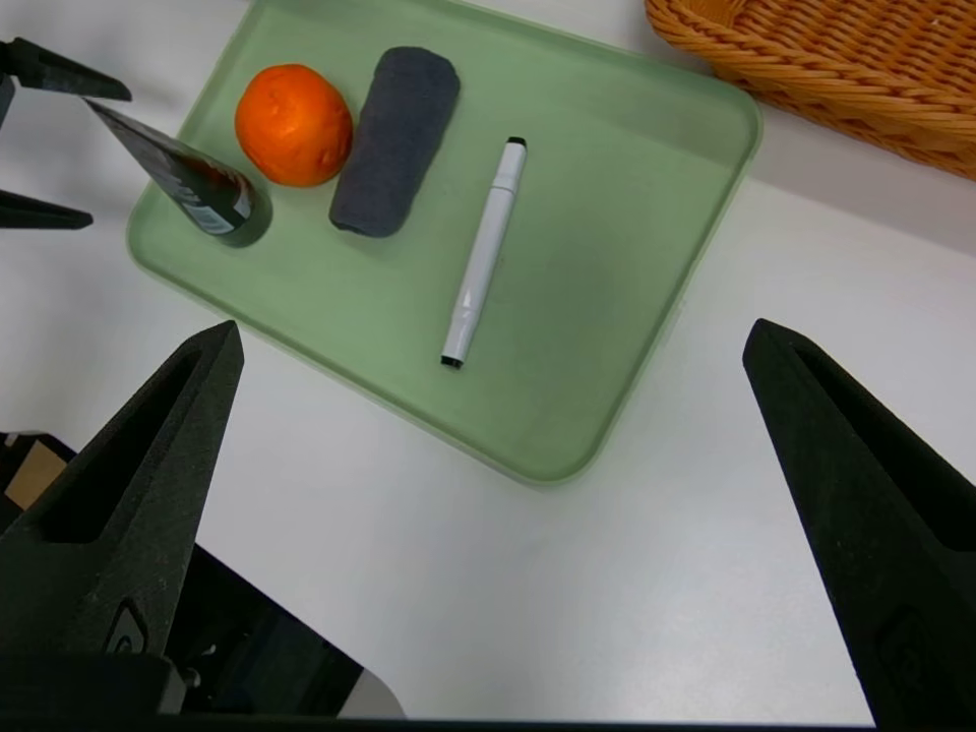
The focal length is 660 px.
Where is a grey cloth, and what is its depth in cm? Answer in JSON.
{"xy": [417, 82], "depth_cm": 40.8}
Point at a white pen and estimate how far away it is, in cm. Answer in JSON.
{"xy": [490, 237], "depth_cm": 40.7}
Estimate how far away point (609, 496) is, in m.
0.375
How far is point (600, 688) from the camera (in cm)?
35.6
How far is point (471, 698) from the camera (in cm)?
37.3
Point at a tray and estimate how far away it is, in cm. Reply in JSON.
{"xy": [638, 130], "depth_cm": 41.1}
